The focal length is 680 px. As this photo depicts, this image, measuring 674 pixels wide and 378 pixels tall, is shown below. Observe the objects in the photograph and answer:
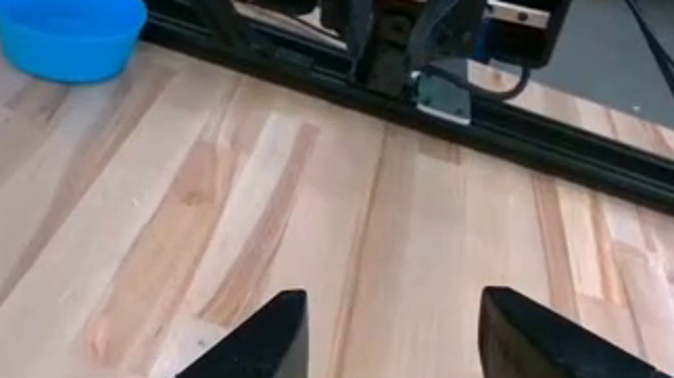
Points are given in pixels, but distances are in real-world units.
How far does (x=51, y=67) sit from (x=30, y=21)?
59 mm

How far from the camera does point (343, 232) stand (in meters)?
0.485

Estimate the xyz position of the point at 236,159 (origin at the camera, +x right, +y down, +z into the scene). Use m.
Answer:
(-0.075, -0.022, 0.515)

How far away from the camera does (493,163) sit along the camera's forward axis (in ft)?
2.016

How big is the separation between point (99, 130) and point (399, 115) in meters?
0.258

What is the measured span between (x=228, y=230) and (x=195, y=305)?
2.76 inches

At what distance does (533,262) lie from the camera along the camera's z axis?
0.519 meters

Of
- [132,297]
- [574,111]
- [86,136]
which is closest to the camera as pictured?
[132,297]

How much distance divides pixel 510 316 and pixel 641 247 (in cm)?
53.9

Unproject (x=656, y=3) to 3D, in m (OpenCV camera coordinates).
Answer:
(2.007, -1.164, 4.262)

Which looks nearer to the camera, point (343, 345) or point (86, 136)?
point (343, 345)

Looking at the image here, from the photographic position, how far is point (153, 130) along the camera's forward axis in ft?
1.691

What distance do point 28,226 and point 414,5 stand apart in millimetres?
267

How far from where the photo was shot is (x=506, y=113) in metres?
0.659

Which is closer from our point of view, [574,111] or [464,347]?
[464,347]

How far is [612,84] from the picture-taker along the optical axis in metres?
3.126

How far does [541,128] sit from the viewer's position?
2.156ft

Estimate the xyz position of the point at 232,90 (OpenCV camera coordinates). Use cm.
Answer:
(-8.9, -8.4, 58.9)

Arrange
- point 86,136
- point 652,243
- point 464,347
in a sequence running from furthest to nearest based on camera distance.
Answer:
point 652,243 → point 86,136 → point 464,347

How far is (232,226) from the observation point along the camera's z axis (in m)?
0.460

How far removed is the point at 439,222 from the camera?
0.527 metres

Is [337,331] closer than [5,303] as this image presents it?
No
